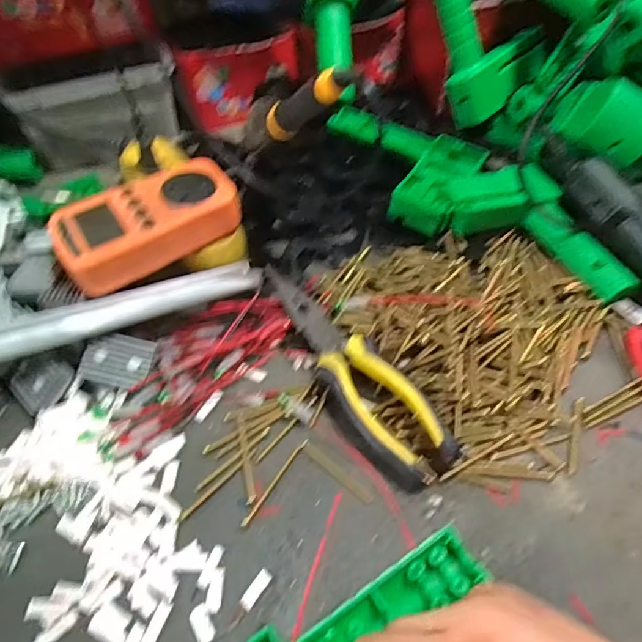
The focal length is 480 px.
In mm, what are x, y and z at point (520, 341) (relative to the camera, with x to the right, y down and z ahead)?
(142, 15, 340)

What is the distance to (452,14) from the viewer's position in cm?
46.1

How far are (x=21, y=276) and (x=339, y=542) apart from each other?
290mm

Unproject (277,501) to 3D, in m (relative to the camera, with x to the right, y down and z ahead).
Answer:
(-0.027, 0.110, 0.291)

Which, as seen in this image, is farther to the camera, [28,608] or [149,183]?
[149,183]

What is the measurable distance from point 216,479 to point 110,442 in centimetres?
7.4

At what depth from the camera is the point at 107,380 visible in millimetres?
330

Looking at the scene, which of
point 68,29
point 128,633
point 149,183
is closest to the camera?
point 128,633

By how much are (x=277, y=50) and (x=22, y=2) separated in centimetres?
24.4

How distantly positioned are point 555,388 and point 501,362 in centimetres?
3.9

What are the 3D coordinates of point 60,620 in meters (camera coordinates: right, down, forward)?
(-0.136, 0.157, 0.250)

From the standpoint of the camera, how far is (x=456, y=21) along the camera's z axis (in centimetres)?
46.5

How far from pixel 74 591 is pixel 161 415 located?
4.23 inches

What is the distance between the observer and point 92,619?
0.811 ft

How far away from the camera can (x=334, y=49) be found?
0.489 metres

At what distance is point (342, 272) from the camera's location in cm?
38.5

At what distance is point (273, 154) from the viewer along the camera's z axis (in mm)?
461

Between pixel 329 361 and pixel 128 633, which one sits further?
pixel 329 361

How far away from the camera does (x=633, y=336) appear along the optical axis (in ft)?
1.126

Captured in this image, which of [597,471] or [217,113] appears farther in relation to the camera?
[217,113]

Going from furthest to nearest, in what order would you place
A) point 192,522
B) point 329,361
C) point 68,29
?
point 68,29 > point 329,361 > point 192,522

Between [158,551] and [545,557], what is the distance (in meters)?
0.217

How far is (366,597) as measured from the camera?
0.234m
